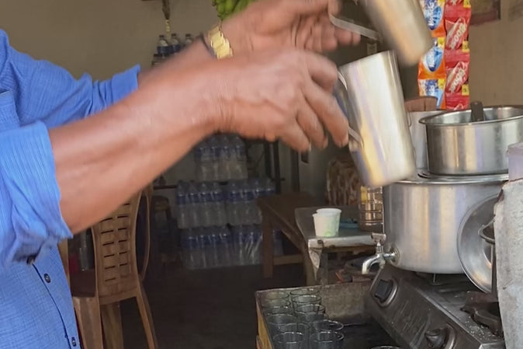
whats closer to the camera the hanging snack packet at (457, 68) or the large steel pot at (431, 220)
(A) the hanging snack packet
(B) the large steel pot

(B) the large steel pot

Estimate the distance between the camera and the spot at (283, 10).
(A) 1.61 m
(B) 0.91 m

(A) 1.61 m

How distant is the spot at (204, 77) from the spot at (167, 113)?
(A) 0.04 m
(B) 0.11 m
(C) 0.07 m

(C) 0.07 m

